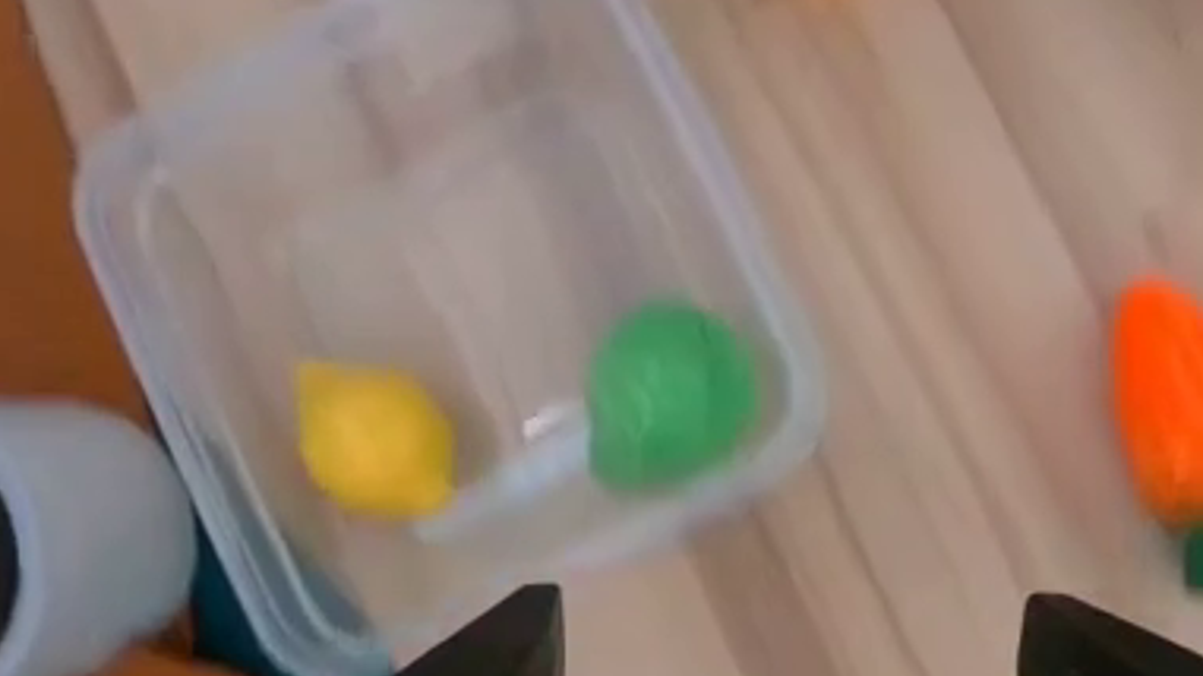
### Report the point-to-point distance between the yellow lemon-shaped fruit at 371,421 and the container at 415,194. [centimetres] Digits only.
8.9

### Find the distance between the container at 415,194 and the camera. [centimetres] Digits only.
34.2

### How wide should I open the fingers to get around the yellow lemon-shaped fruit at 371,421 in centimetres? Digits only.
4.3

### I want to know how far the yellow lemon-shaped fruit at 371,421 is from the camera. [centimetres] Digits only.
29.8

